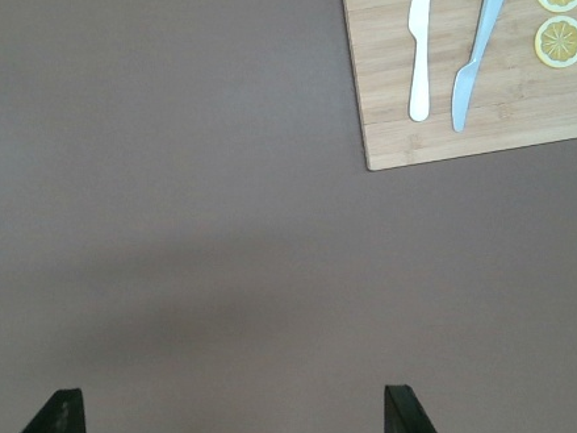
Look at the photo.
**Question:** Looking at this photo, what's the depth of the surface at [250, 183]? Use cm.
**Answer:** 62.4 centimeters.

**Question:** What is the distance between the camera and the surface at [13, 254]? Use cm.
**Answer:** The camera is 62.8 centimeters from the surface at [13, 254].

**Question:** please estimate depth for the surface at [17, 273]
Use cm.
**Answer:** Roughly 63.1 centimeters.

